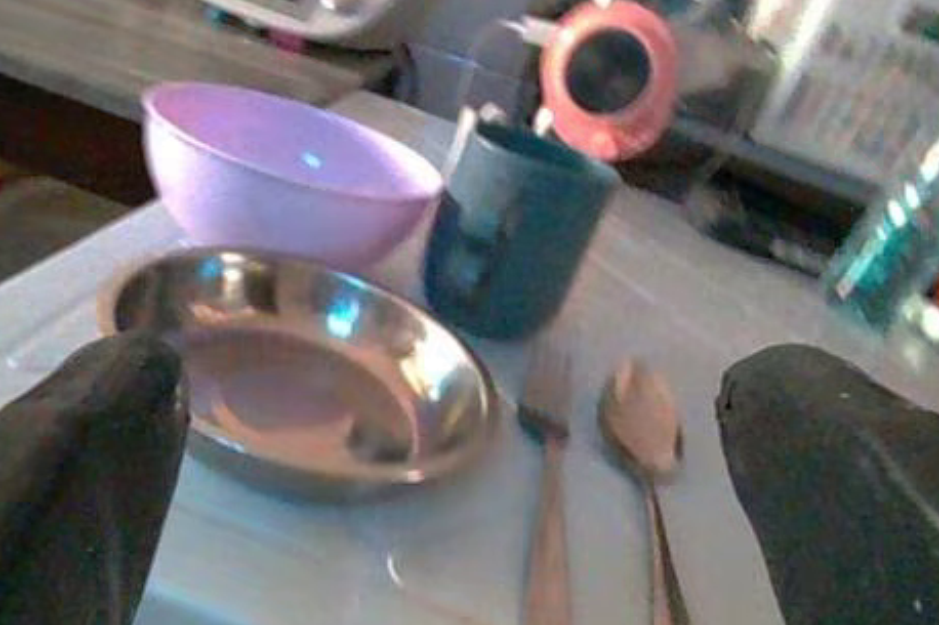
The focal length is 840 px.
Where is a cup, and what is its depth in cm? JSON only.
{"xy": [521, 205], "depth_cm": 35.8}
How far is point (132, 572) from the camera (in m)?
0.084
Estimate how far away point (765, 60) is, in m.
0.808
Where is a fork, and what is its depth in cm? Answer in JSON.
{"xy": [544, 404], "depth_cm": 35.6}
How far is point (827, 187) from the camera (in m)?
0.816
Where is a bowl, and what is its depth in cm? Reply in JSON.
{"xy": [253, 169], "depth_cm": 32.2}
